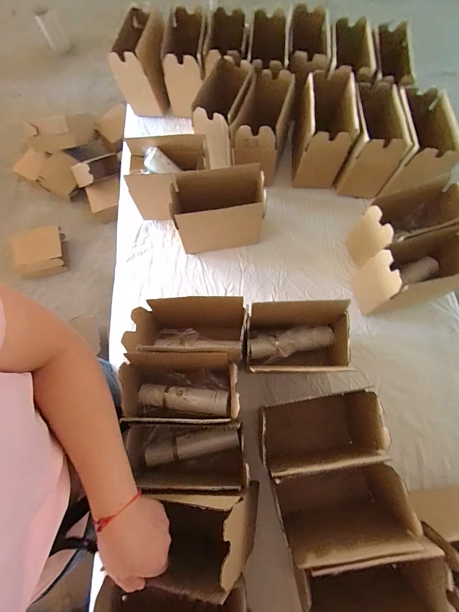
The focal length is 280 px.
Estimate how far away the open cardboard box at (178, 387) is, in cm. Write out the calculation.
Endpoints: (120, 386), (236, 387)
Actual size ≈ 21.3 cm
Size in the image = √((236 − 120)² + (387 − 386)²) = 116 px
Depth = focal length × actual size ÷ size in the image = 280 × 21.3 ÷ 116 = 51.4 cm
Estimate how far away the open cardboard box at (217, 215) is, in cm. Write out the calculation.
Endpoints: (169, 210), (266, 210)
Actual size ≈ 22.1 cm
Size in the image = 266 − 169 = 97 px
Depth = focal length × actual size ÷ size in the image = 280 × 22.1 ÷ 97 = 63.8 cm
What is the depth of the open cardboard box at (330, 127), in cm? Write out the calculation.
Endpoints: (329, 73), (323, 189)
Actual size ≈ 29.2 cm
Size in the image = √((329 − 323)² + (189 − 73)²) = 116 px
Depth = focal length × actual size ÷ size in the image = 280 × 29.2 ÷ 116 = 70.5 cm
